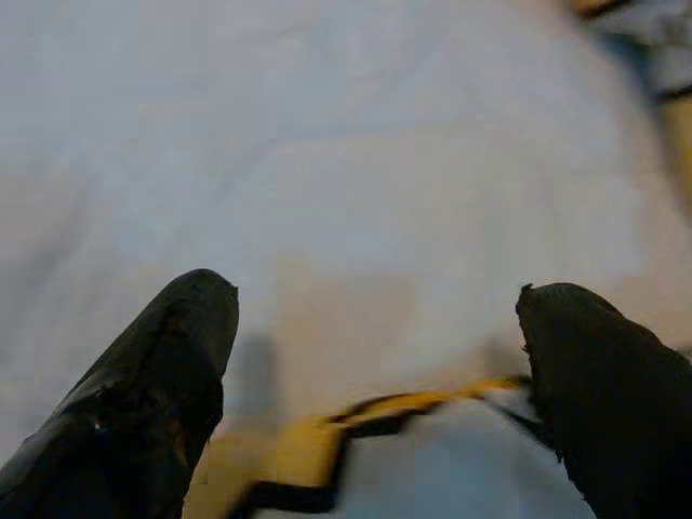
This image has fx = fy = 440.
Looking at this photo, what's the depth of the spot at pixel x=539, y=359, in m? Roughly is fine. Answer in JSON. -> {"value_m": 0.09}
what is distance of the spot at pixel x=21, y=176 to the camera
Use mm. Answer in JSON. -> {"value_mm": 150}
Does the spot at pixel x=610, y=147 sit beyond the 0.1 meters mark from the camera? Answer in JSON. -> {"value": true}
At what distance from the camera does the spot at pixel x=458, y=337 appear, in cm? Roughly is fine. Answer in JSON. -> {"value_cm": 14}
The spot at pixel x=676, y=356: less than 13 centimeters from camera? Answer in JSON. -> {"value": true}
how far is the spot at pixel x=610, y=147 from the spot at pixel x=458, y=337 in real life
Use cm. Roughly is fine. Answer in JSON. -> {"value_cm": 11}
